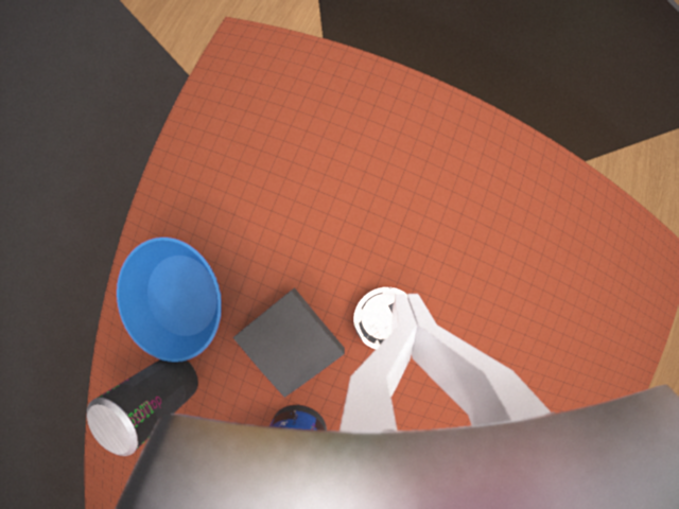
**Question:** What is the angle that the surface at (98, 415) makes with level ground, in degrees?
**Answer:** 0°

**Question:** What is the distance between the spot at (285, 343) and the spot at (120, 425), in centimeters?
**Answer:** 16.6 centimeters

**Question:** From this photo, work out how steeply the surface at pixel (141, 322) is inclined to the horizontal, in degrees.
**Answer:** 65°

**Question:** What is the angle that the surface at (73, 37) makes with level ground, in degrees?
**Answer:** 90°

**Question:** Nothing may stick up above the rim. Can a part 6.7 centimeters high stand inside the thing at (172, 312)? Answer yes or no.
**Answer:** no

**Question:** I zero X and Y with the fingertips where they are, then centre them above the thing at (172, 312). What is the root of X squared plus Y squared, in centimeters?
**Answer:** 19.4 centimeters

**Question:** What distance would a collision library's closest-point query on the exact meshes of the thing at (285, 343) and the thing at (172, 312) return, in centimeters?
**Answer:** 1.8 centimeters

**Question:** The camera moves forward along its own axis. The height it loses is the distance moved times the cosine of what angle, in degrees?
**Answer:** 2°

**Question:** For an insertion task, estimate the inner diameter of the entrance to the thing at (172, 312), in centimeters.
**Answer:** 11.4 centimeters

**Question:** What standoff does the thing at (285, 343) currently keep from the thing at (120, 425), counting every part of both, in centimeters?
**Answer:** 6.9 centimeters

